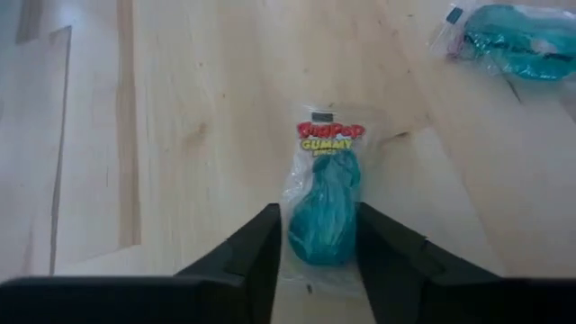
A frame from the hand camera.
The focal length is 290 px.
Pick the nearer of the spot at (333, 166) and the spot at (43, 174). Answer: spot at (333, 166)
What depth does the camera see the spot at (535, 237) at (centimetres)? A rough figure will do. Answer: 9
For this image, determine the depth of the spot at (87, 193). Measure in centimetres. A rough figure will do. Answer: 14
